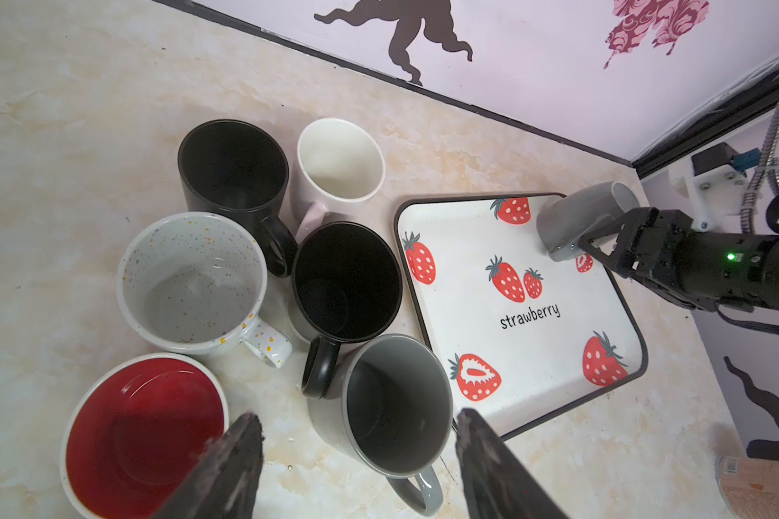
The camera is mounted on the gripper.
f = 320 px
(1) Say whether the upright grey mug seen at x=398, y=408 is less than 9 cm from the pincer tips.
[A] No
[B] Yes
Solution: A
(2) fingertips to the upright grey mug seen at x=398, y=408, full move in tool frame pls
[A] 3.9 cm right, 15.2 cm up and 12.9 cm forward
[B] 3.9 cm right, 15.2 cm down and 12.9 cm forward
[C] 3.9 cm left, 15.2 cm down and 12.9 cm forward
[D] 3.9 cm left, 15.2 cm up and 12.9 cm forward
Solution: B
